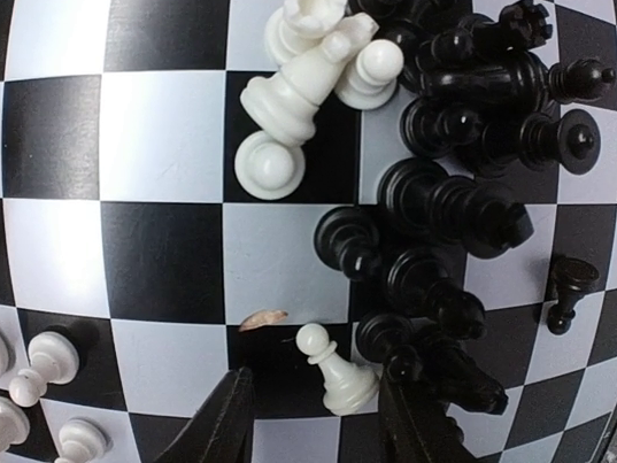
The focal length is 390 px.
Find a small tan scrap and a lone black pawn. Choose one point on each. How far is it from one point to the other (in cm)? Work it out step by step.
Small tan scrap: at (263, 318), depth: about 9.6 cm
Lone black pawn: at (567, 288), depth: about 9.6 cm
Gap across the image: about 8.6 cm
Depth gap = 9.6 - 9.6 = 0.0 cm
Distance = sqrt(gap across the image^2 + depth gap^2) = sqrt(8.6^2 + 0.0^2) = 8.6 cm
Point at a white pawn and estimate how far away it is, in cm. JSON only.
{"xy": [339, 369], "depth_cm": 9.3}
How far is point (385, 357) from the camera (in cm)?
8.6
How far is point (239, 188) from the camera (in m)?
0.092
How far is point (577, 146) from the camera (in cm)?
6.1
